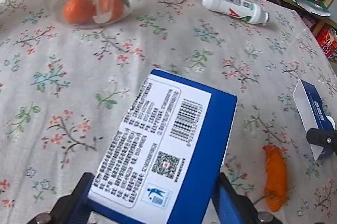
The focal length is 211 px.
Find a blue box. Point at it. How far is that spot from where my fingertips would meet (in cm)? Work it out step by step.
Where the fingertips would meet: pixel (152, 178), depth ≈ 13.1 cm
Blue box: pixel (166, 148), depth ≈ 10.2 cm
Ahead = object depth - fingertip depth = 10.2 - 13.1 = -2.9 cm
Right of the fingertips ≈ 0.7 cm
Down from the fingertips ≈ -2.3 cm
Total distance = √(ahead² + right² + down²) = √((-2.9)² + 0.7² + (-2.3)²) = 3.8 cm
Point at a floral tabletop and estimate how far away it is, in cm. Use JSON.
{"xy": [24, 114], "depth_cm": 18.4}
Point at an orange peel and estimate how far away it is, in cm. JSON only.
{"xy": [275, 179], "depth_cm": 17.5}
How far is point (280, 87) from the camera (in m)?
0.253
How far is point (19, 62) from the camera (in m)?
0.208
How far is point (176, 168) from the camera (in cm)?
9.8
